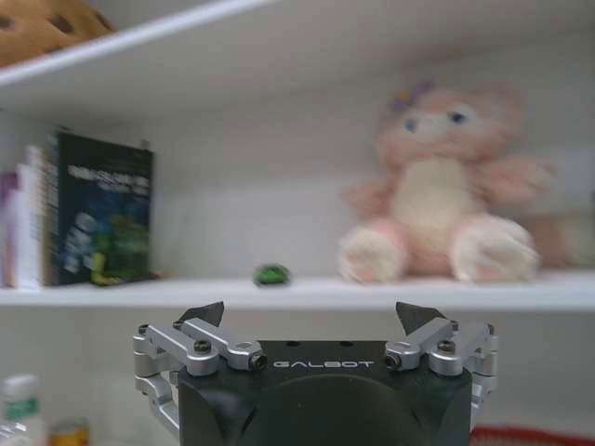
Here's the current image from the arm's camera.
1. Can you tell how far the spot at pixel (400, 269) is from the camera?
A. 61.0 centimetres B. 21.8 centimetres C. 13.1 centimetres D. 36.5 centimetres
D
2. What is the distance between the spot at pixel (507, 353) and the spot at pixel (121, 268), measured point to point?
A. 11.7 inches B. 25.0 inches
B
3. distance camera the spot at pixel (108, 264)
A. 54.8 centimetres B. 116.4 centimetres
A
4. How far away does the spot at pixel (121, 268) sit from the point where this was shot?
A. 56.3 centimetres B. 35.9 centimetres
A
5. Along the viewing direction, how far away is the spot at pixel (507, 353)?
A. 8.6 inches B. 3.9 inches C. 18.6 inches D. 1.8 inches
C
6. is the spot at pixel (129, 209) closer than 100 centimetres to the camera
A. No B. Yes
B
